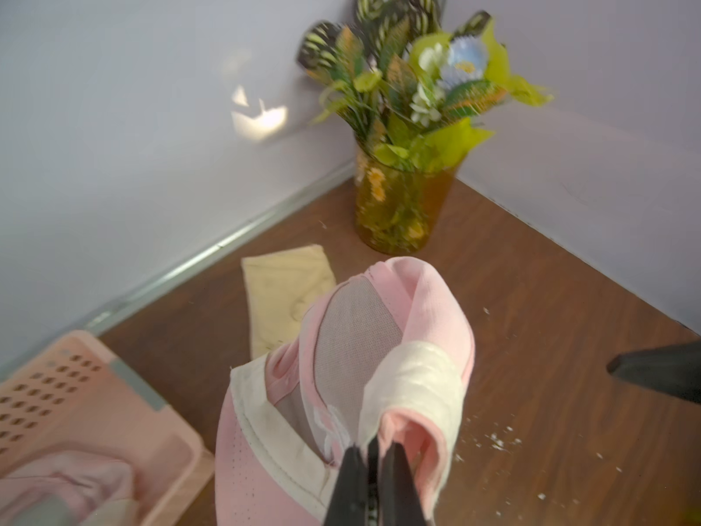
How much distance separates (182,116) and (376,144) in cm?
23.4

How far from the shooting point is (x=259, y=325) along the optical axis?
0.423 metres

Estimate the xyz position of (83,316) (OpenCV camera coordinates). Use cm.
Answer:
(-37.2, 7.1, 42.6)

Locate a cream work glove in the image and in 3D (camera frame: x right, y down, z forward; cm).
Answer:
[279,291], at (-10.7, 4.4, 45.8)

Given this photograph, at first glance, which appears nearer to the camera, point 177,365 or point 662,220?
point 177,365

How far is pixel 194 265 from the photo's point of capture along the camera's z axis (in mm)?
490

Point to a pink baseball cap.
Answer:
(352, 346)

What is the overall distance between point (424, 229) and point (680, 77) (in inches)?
14.15

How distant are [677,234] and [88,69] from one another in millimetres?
769

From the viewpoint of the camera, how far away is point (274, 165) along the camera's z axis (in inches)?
19.62

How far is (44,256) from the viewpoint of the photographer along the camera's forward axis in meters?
0.356

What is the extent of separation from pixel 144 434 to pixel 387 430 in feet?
1.299

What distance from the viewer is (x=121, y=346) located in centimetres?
41.0

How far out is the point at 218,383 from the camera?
386 millimetres

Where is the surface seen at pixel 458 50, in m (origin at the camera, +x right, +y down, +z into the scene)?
(0.119, -0.213, 0.331)

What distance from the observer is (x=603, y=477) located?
335mm

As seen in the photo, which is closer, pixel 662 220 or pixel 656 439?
pixel 656 439

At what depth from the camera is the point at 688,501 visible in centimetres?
32.3

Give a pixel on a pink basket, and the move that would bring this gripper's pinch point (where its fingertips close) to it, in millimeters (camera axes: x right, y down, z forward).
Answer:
(33, 410), offset (-353, 94, 239)

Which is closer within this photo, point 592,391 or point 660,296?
point 592,391
